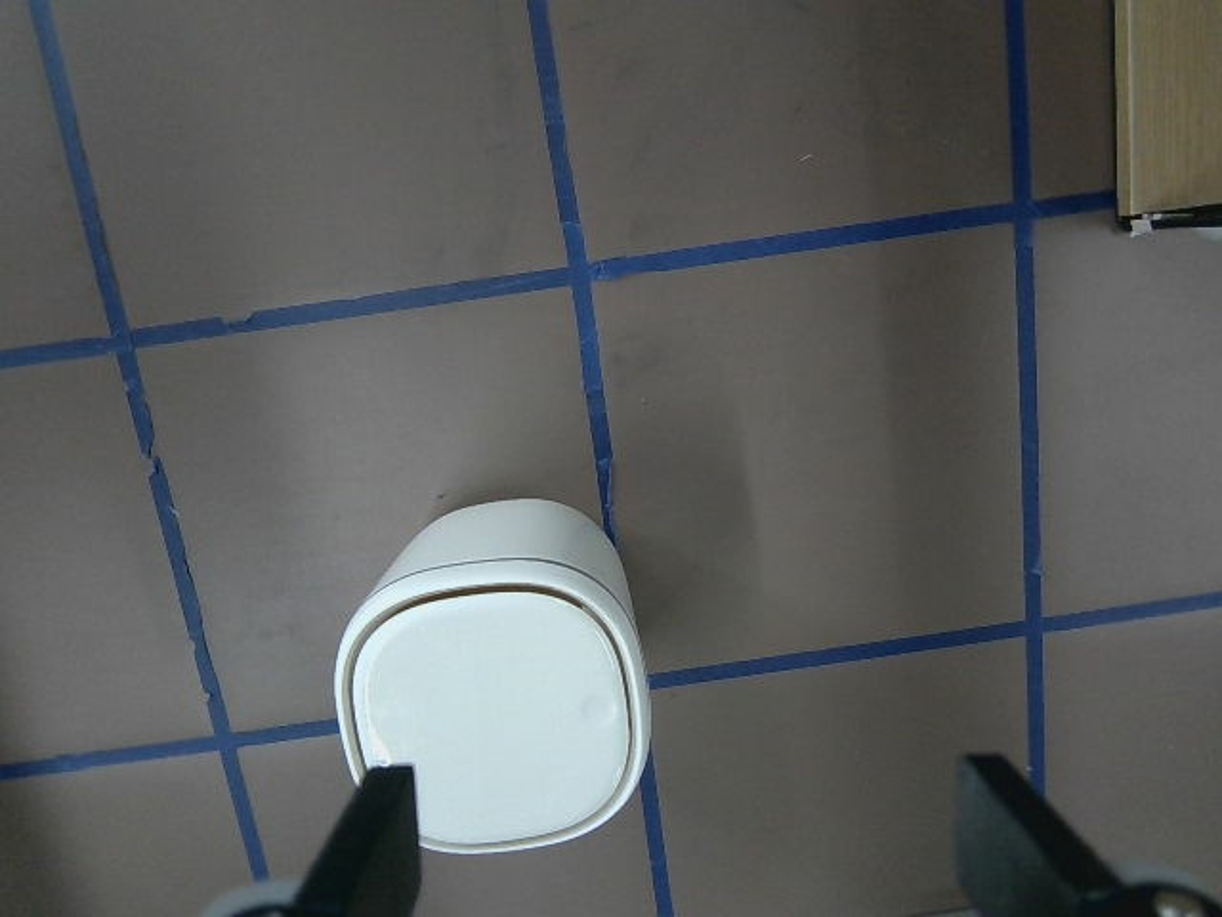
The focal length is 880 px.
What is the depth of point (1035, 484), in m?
0.501
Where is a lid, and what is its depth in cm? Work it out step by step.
Pixel: (485, 688)
Endpoints: (357, 740), (626, 691)
Span in pixels = sqrt((626 - 357)^2 + (740 - 691)^2) = 273 px
True span ≈ 11.6 cm
Depth = focal length * true span / span in pixels = 880 * 11.6 / 273 = 37.4 cm
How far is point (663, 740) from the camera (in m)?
0.529
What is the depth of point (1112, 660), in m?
0.528
